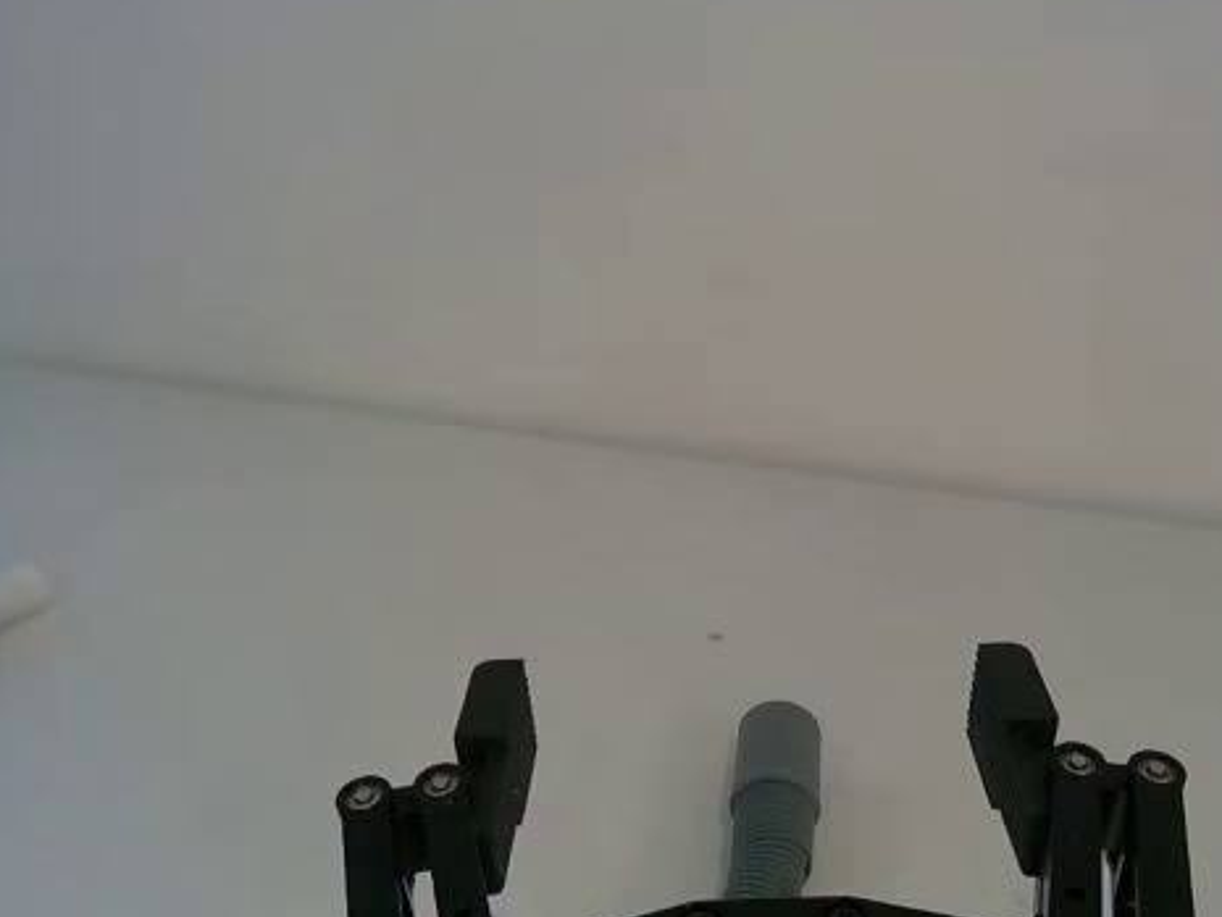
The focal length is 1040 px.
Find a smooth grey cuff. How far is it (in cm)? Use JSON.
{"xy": [779, 742], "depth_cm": 33.3}
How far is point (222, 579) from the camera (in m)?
0.45
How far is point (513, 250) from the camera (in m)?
0.52
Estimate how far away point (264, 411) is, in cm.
59.1
